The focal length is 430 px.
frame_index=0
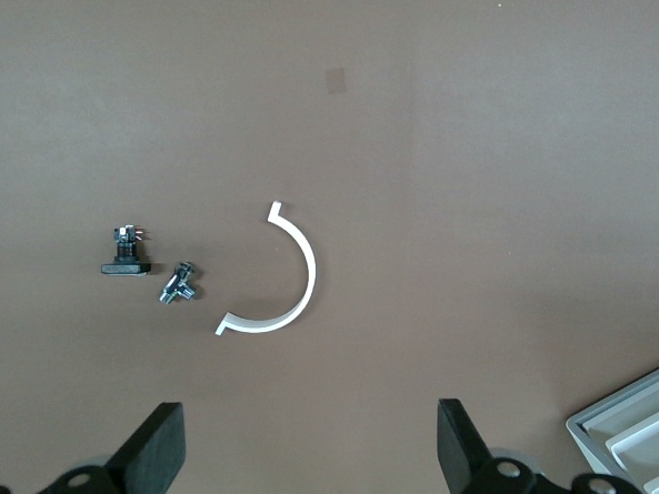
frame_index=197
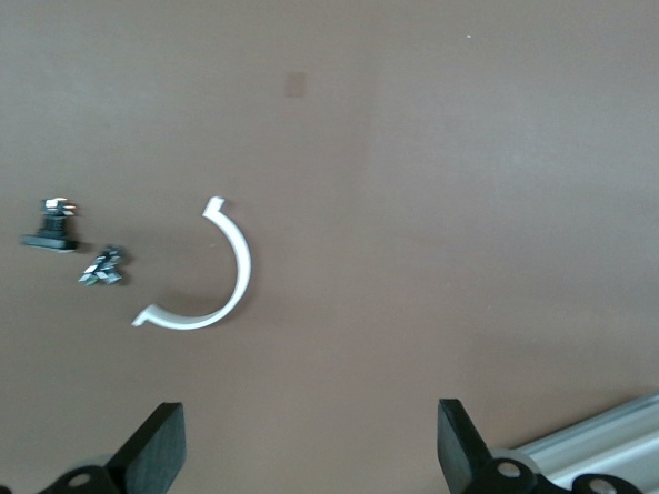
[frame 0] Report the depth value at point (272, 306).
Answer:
I'd estimate 58.7 centimeters.
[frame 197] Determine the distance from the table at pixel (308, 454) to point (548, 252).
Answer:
They're about 42.5 centimeters apart.
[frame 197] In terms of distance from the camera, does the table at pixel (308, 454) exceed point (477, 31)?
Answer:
yep
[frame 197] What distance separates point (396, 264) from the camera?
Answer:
It's roughly 55.4 centimeters from the lens.
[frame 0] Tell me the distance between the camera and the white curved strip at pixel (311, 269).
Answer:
I'd estimate 56.7 centimeters.
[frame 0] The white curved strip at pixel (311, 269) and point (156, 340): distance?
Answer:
It's about 24.2 centimeters.
